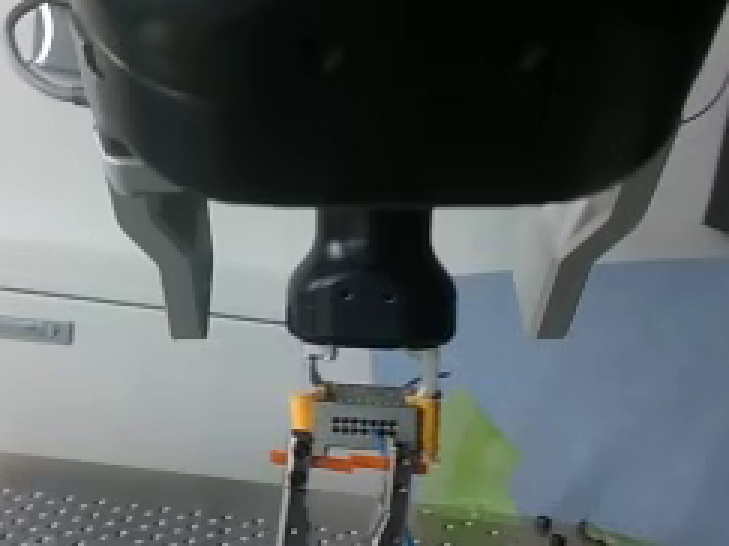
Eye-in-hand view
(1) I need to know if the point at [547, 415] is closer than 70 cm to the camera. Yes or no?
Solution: no
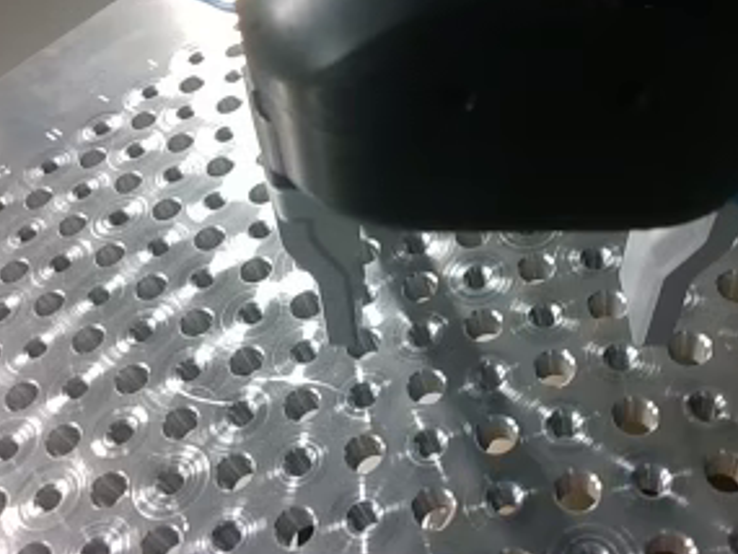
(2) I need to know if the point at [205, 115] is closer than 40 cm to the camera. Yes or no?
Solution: yes
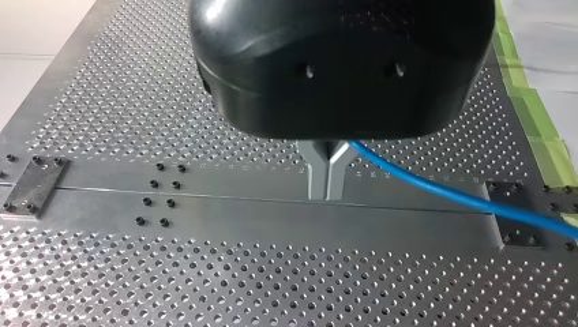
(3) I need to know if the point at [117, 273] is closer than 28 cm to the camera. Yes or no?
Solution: no
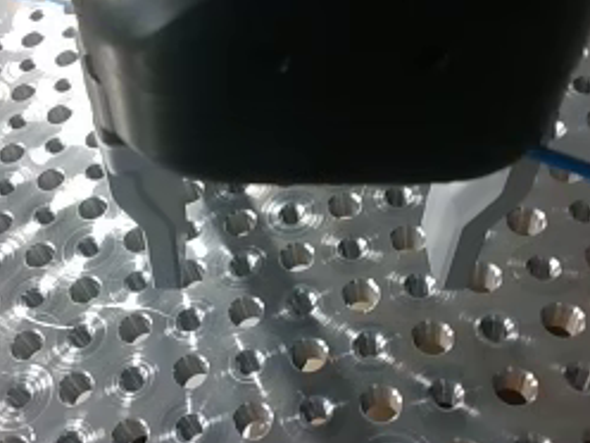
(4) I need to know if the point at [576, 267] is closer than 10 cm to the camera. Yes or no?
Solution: no
